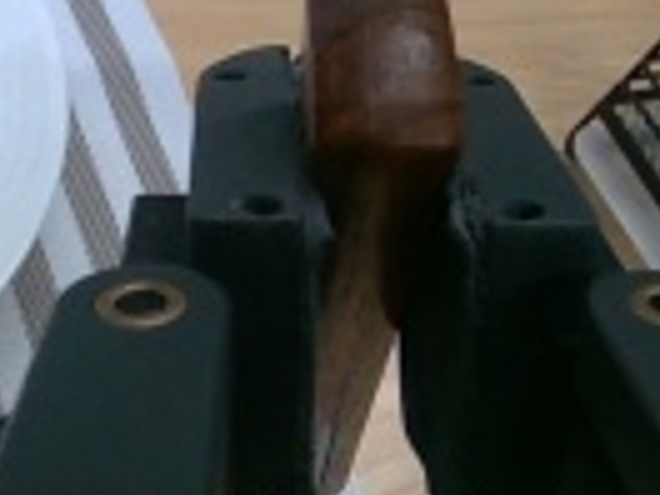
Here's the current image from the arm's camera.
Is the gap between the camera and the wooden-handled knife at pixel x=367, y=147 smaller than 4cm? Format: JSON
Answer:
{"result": false}
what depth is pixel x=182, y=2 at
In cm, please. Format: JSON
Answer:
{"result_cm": 36.0}
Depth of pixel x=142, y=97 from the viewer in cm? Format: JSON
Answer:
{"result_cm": 32.9}
